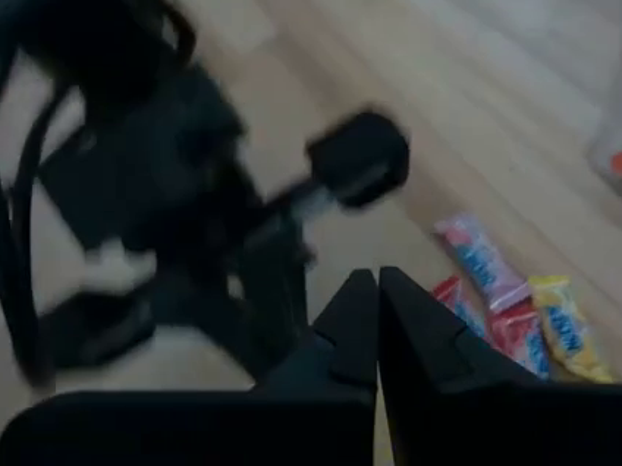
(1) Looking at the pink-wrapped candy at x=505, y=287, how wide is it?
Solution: Around 0.021 m across.
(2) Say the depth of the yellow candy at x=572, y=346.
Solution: 0.224 m or so.
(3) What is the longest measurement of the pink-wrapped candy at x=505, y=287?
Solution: That's around 0.058 m.
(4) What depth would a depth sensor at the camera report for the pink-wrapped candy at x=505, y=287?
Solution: The camera is 0.252 m from the pink-wrapped candy at x=505, y=287.
